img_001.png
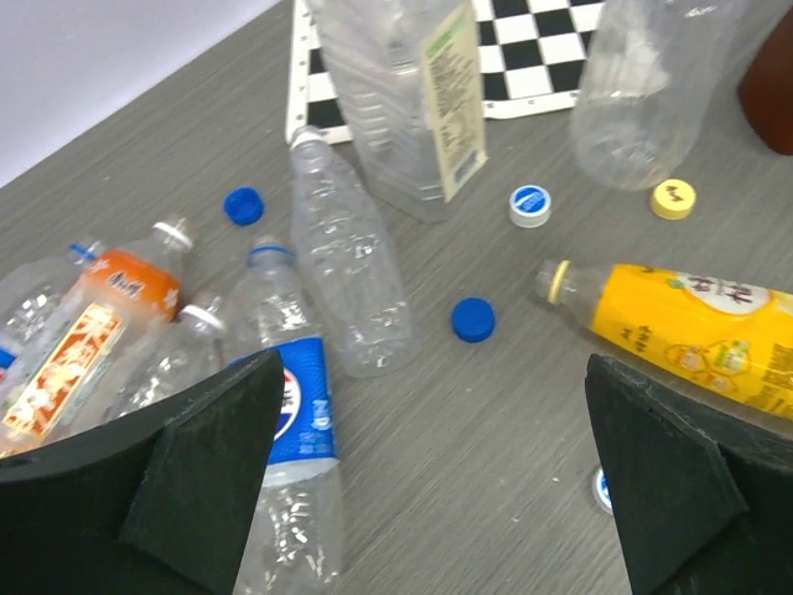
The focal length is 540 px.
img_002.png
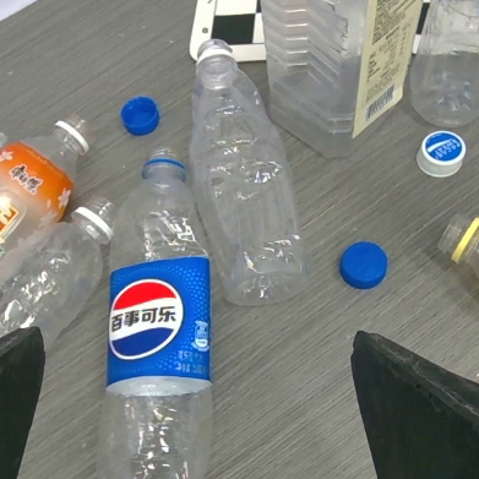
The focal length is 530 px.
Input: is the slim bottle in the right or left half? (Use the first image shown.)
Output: left
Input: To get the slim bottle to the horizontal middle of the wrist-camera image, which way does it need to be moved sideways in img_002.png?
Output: left
